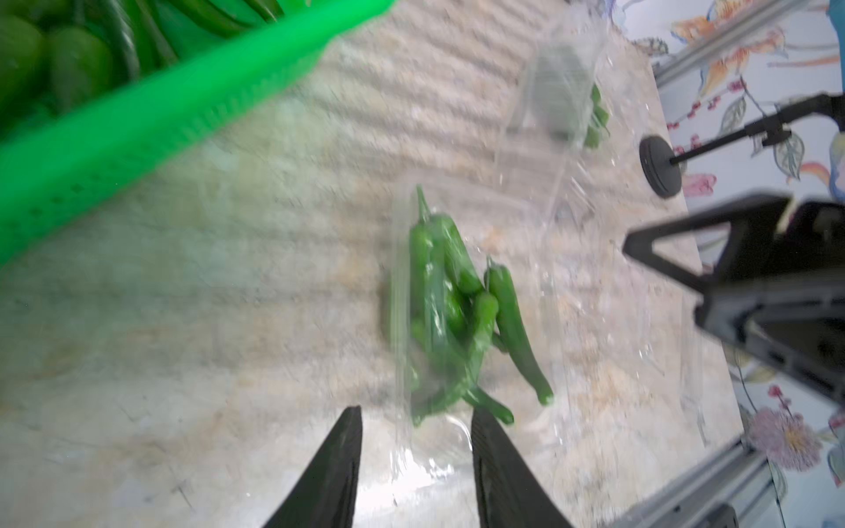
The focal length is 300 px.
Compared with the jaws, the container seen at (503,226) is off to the right.
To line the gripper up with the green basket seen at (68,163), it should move 10.4 centimetres to the left and 7.2 centimetres up.
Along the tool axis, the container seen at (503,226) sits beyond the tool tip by 22.6 centimetres.
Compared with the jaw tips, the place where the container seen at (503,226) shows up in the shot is higher.
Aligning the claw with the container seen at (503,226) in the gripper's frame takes 8.8 centimetres to the right and 2.4 centimetres down.
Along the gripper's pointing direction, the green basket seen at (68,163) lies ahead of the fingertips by 2.8 centimetres.
